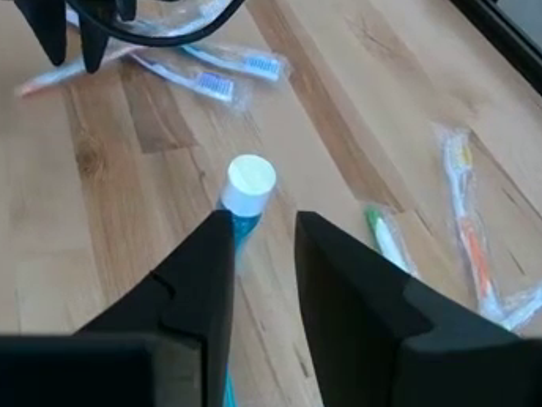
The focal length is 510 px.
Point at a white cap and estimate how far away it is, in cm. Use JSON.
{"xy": [249, 188], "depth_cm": 23.0}
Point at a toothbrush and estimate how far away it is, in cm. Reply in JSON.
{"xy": [456, 147], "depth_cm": 38.3}
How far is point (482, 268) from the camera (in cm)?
32.3
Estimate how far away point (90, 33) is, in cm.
34.0
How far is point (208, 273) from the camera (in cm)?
7.5
